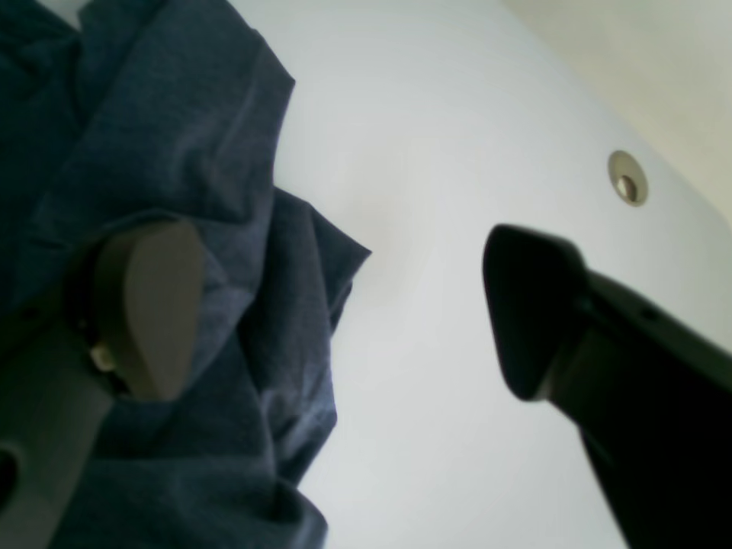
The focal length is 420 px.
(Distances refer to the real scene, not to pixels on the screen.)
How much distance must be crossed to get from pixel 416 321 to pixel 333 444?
0.369 ft

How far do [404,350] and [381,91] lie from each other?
0.220m

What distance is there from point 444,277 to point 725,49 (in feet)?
1.508

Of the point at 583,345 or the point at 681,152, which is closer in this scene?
the point at 583,345

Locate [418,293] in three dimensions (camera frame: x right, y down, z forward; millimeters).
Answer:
(41, 15, 339)

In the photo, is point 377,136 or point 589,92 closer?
point 377,136

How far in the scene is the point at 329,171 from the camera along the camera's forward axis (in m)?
0.318

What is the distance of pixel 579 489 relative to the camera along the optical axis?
0.388 metres

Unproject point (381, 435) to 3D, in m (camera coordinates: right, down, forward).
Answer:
(0.010, 0.114, 0.297)

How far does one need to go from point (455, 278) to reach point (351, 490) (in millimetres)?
185

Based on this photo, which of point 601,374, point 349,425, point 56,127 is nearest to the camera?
point 601,374

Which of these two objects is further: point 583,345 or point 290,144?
point 290,144

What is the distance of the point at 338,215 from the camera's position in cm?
31.4

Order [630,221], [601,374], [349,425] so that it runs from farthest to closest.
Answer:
[630,221] → [349,425] → [601,374]

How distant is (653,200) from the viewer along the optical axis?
56.4 cm

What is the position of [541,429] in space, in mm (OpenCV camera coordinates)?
(154, 137, 379)

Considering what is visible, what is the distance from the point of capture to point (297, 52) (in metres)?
0.326

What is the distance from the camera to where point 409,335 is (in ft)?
1.071

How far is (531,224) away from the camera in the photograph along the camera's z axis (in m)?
0.428

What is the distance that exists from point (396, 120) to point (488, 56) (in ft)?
0.539

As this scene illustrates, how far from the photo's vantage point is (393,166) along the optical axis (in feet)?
1.154

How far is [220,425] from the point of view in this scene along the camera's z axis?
7.92 inches

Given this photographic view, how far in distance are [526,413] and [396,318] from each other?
0.506ft
